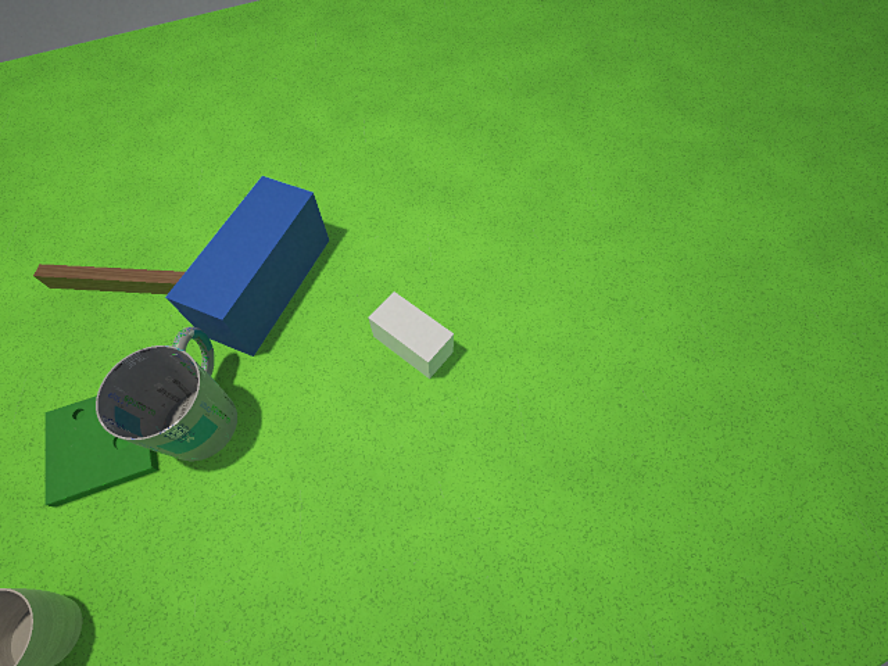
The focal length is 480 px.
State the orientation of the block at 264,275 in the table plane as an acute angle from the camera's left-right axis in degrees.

around 68 degrees

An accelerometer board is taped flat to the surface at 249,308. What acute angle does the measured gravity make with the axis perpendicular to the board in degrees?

around 90 degrees

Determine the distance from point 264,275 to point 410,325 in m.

around 0.131 meters

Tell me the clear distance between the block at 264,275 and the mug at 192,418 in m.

around 0.008 meters

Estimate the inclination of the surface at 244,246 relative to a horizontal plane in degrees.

around 0 degrees

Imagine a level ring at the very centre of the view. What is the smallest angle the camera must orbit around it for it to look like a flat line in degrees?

around 62 degrees

